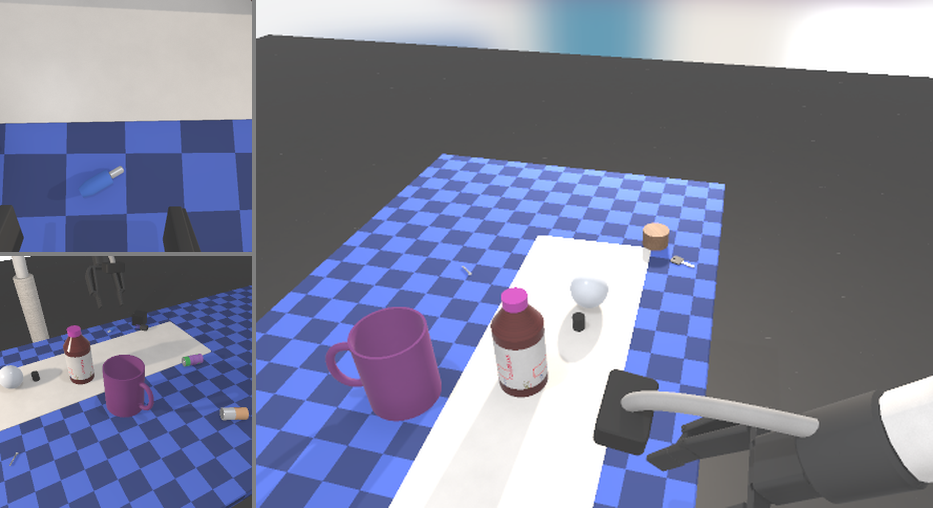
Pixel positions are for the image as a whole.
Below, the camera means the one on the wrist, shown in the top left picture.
would 10 cm of forward travel leave the gripper short of the plug at (99, 181)
Yes or no? no
